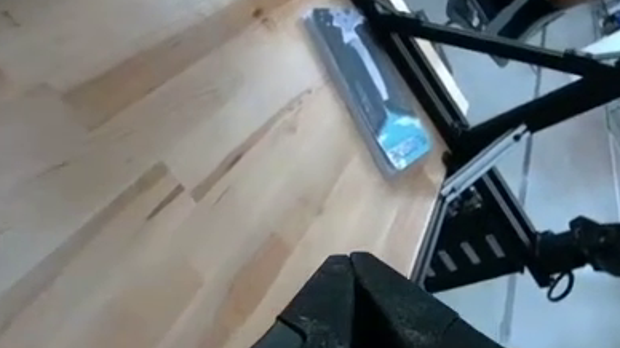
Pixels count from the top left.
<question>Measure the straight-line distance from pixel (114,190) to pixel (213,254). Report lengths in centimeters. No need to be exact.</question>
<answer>~9 cm</answer>
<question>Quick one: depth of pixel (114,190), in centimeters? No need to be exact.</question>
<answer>35 cm.</answer>
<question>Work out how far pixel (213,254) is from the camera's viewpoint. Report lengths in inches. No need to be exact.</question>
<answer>Approximately 15 in.</answer>
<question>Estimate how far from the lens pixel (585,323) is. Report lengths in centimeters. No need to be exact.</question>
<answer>Looks like 342 cm.</answer>
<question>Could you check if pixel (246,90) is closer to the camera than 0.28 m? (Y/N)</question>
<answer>N</answer>
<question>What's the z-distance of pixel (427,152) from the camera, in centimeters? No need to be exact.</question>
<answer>Close to 74 cm.</answer>
